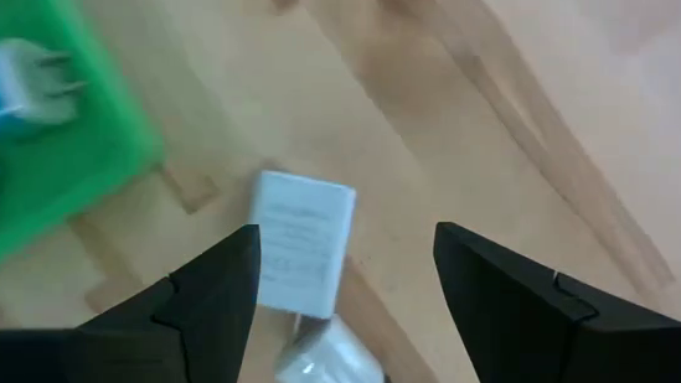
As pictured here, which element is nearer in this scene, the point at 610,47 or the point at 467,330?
the point at 467,330

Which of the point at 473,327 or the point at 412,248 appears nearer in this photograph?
the point at 473,327

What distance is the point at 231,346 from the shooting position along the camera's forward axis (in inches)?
3.17

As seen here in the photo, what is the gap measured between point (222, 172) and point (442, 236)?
0.096 meters

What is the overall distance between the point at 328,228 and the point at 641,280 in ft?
0.420

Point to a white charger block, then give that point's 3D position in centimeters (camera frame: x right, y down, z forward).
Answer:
(302, 242), at (-1.4, 1.8, 14.2)

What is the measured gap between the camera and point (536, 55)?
0.531 ft

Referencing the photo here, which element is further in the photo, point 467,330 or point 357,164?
point 357,164

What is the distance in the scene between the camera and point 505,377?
0.259 feet

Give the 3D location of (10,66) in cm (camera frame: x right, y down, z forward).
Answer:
(-11.1, -4.2, 12.7)

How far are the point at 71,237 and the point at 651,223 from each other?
23.5cm

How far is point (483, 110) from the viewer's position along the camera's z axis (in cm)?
16.3

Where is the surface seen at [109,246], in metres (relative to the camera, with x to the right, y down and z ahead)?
(-0.096, 0.023, 0.162)

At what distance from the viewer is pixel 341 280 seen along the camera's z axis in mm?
165

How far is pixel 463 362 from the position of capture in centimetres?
16.7

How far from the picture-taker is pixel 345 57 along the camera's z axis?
0.528ft

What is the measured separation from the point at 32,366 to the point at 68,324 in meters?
0.161

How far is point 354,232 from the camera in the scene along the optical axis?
16.4cm
